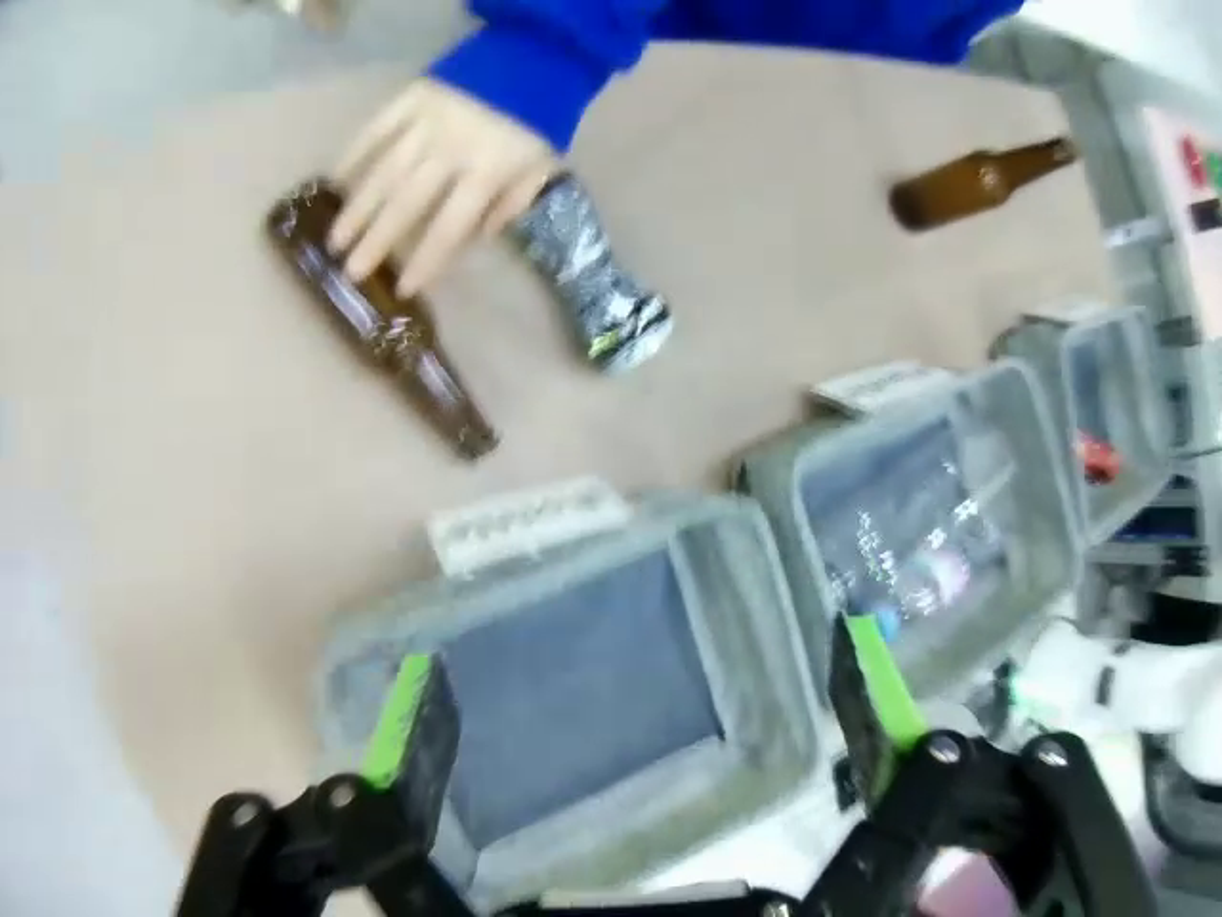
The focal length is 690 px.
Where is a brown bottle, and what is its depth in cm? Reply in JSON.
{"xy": [392, 325], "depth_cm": 36.9}
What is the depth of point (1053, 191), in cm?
72.0
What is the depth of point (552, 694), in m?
0.445
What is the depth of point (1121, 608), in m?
1.791
